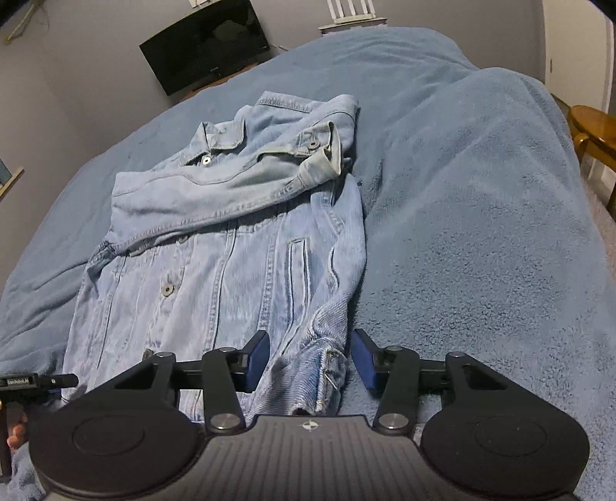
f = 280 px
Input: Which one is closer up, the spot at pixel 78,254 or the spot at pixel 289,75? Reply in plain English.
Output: Of the spot at pixel 78,254 and the spot at pixel 289,75, the shallower in depth is the spot at pixel 78,254.
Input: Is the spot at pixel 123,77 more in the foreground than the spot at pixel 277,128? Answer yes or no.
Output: no
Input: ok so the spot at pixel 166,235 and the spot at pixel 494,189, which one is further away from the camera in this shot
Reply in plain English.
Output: Between the spot at pixel 166,235 and the spot at pixel 494,189, the greater distance from the camera belongs to the spot at pixel 166,235.
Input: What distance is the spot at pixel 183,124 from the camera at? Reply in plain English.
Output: Looking through the camera, the spot at pixel 183,124 is about 77.9 centimeters away.
